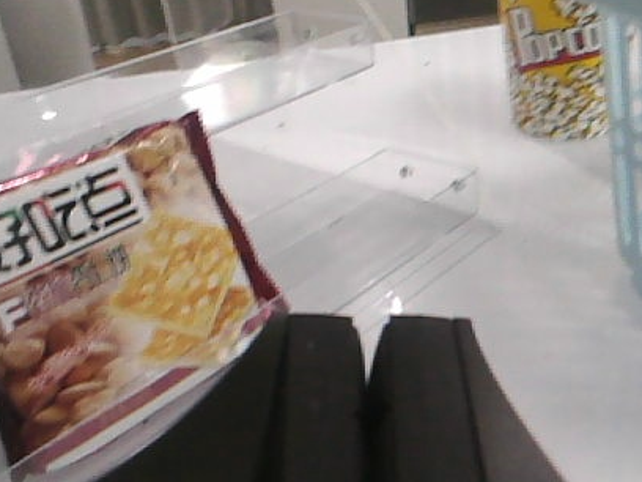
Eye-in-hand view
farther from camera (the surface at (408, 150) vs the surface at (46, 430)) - the surface at (408, 150)
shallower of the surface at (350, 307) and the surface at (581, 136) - the surface at (350, 307)
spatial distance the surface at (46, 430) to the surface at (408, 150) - 0.38 m
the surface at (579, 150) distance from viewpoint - 0.58 m
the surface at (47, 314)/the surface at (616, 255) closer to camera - the surface at (47, 314)
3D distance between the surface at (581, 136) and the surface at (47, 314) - 0.43 m
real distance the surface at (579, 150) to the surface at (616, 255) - 0.16 m
